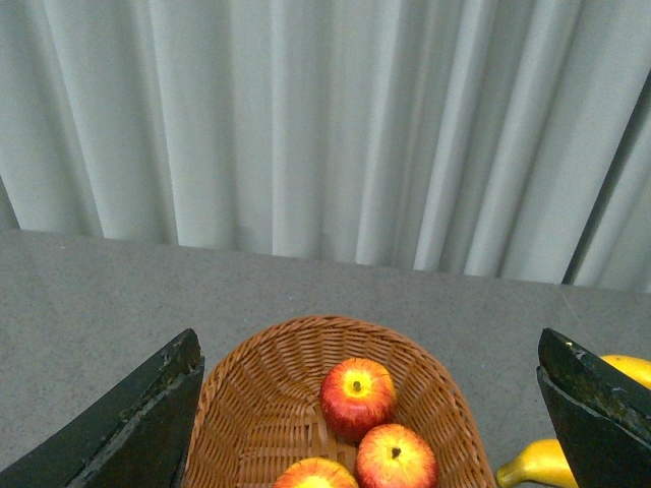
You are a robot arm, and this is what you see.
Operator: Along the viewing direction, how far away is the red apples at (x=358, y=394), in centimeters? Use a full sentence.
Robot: The estimated depth of the red apples at (x=358, y=394) from the camera is 35.3 centimeters.
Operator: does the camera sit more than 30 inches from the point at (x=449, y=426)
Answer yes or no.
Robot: no
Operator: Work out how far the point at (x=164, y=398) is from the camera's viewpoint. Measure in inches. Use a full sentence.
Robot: In this image, the depth of the point at (x=164, y=398) is roughly 3.1 inches.
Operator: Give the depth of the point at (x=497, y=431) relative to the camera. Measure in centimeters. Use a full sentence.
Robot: The point at (x=497, y=431) lies at roughly 41.2 centimeters from the camera.
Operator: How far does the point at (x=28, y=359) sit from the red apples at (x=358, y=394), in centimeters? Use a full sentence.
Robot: A string stretched from the red apples at (x=358, y=394) to the point at (x=28, y=359) would measure 38.9 centimeters.
